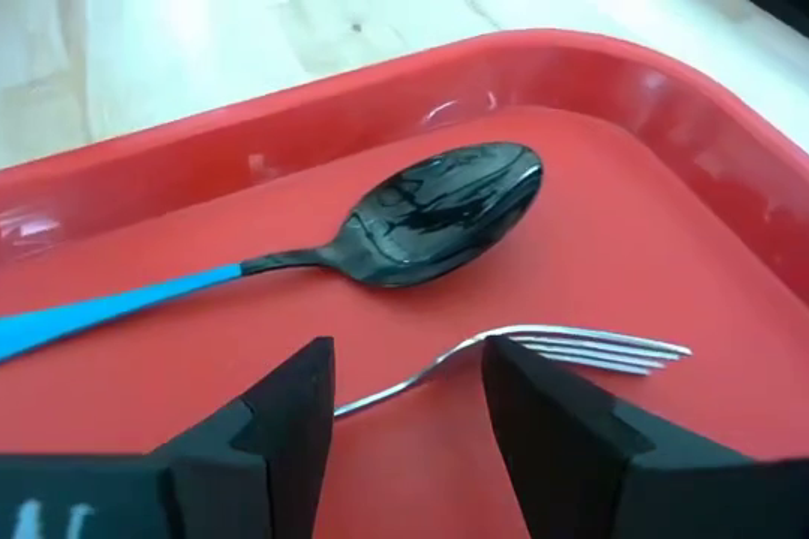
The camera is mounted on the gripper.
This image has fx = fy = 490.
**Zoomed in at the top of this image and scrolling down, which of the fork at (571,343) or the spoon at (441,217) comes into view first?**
the spoon

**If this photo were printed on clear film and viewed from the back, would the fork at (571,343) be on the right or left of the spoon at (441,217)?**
left

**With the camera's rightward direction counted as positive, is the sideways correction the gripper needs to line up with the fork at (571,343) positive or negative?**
positive

